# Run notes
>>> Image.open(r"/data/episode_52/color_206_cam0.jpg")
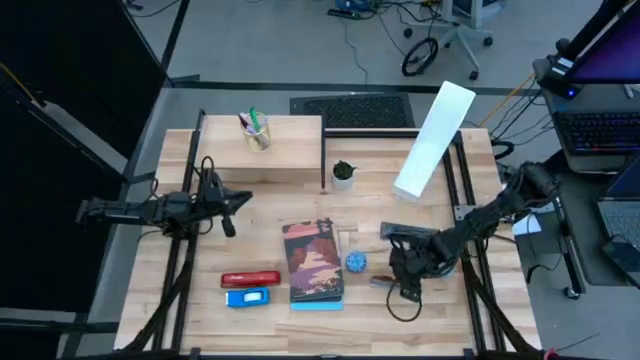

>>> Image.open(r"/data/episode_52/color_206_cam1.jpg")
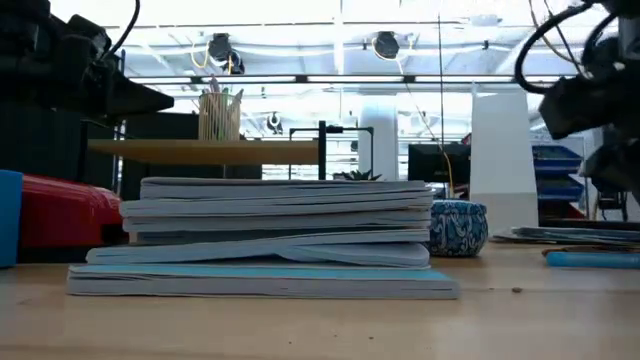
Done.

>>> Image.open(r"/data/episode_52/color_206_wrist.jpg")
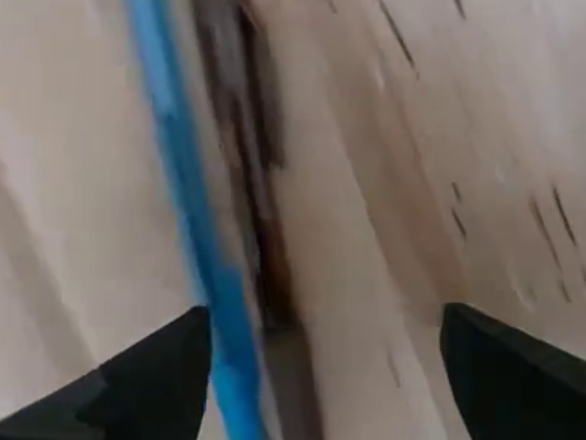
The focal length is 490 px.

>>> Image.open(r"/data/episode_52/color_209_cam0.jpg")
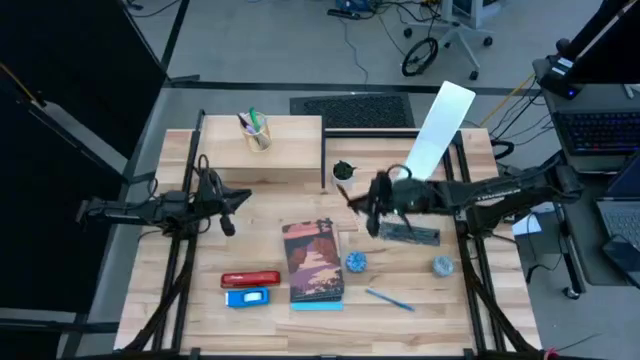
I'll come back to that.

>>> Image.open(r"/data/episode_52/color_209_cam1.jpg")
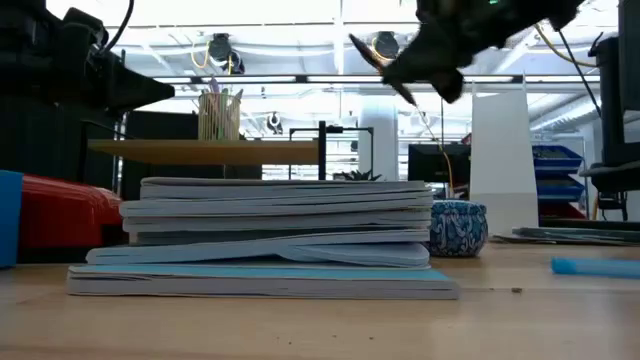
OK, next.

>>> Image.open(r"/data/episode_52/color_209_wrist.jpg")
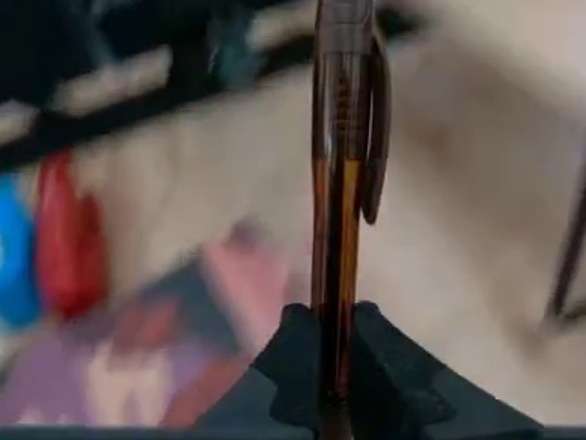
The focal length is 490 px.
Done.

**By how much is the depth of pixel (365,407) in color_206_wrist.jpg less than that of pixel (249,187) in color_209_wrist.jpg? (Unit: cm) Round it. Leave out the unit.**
35

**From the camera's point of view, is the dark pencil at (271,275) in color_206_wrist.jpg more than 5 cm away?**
Yes.

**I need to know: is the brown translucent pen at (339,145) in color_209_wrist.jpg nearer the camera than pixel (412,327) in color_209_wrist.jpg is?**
Yes.

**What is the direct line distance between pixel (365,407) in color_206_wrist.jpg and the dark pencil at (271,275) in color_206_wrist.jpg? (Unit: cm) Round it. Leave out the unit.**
4

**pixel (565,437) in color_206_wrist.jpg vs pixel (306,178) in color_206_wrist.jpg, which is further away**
pixel (306,178) in color_206_wrist.jpg

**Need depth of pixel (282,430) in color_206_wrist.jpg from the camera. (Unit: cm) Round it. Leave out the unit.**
13

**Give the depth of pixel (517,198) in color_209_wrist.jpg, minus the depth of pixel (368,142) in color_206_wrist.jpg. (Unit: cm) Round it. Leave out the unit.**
28

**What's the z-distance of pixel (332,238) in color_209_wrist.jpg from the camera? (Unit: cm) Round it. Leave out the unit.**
9

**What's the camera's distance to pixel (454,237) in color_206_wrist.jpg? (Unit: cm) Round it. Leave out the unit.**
11

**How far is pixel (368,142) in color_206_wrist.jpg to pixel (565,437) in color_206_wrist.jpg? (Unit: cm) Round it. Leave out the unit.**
7

